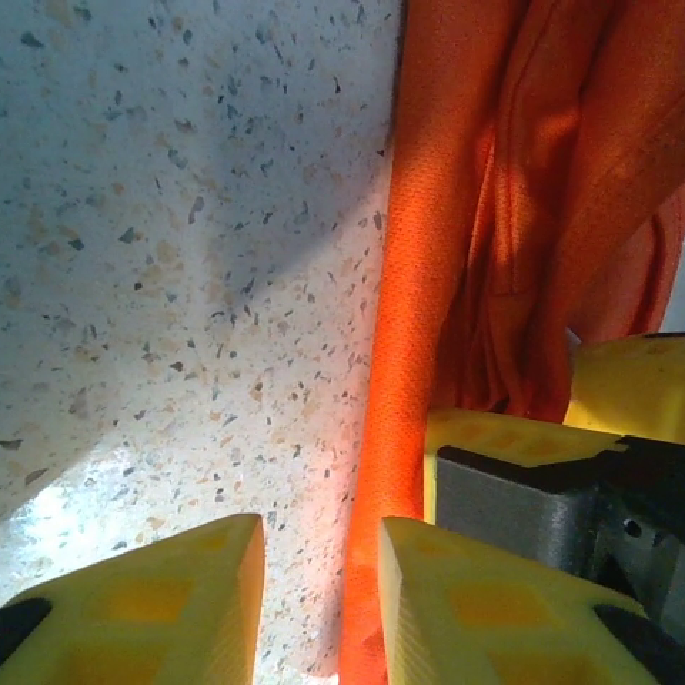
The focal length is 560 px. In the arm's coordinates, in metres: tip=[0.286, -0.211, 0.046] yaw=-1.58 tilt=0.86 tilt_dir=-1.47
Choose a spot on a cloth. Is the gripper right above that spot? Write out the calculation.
Cloth: pixel (561, 124)
Going straight down, the gripper lands at: (193, 465)
Gap right in the picture ~ 0.100 m
Gap up in the picture ~ 0.065 m
Picture right, in the arm's axes = (cos(yaw), sin(yaw)) = (cos(-1.58), sin(-1.58)) = (-0.009, -1.000)
Picture up, in the arm's axes = (-sin(yaw), cos(yaw)) = (1.000, -0.009)
Move = gap right * picture right + gap up * picture up = 0.100 * (-0.009, -1.000) + 0.065 * (1.000, -0.009) = (0.064, -0.101) m
Target = tip + move = (0.286, -0.211) + (0.064, -0.101) = (0.350, -0.312) m
Distance to move = sqrt(0.064**2 + (-0.101)**2) = 0.120 m
Lined up (within 0.02 m)? 0.120 >= 0.02, so no
